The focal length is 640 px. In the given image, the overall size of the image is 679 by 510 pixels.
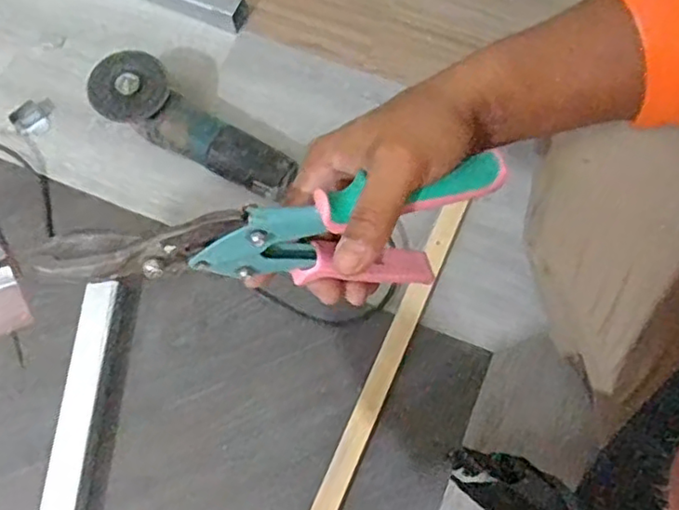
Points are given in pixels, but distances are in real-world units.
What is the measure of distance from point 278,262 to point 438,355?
43.5 cm

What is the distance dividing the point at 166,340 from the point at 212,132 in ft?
0.82

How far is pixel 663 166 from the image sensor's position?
15.43 inches

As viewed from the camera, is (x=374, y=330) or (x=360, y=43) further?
(x=360, y=43)

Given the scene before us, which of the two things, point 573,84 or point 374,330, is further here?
point 374,330

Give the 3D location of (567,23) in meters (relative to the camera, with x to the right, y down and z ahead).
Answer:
(0.127, -0.129, 0.356)

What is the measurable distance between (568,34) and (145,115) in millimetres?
543

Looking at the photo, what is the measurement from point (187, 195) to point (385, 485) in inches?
16.59

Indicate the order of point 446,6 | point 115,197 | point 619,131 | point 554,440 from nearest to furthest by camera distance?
point 619,131, point 554,440, point 115,197, point 446,6

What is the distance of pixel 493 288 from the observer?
0.77 m

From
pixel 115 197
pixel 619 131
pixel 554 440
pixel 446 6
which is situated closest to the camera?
pixel 619 131

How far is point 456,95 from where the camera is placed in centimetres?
33.1

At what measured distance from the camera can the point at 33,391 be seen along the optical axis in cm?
74.1

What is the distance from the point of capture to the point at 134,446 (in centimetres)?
70.6

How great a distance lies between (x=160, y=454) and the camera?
0.71 metres

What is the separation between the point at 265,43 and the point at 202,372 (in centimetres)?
44.6

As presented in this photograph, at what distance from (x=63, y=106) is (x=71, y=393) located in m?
0.39

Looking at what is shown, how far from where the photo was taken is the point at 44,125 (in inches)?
33.14

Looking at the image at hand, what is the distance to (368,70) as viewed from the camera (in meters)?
0.87

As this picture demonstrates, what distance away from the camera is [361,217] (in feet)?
1.03

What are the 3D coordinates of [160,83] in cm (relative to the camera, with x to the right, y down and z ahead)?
(-21.9, -21.0, 78.3)

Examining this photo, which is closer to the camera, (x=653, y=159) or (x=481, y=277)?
(x=653, y=159)

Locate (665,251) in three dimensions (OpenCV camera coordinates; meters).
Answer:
(0.211, -0.002, 0.413)
